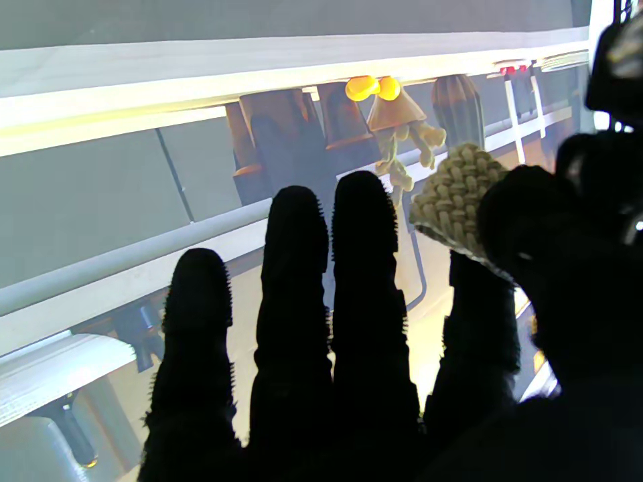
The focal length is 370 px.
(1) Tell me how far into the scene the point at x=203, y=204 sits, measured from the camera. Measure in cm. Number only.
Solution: 35.1
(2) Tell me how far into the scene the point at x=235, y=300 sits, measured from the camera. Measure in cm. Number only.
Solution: 37.2
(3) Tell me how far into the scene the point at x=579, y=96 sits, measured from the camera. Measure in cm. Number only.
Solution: 86.7
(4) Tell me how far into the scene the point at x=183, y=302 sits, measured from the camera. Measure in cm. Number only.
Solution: 11.7
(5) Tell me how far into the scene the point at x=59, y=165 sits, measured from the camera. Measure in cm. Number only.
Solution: 29.2
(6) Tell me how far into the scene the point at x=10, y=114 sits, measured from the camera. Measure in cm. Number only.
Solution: 27.6
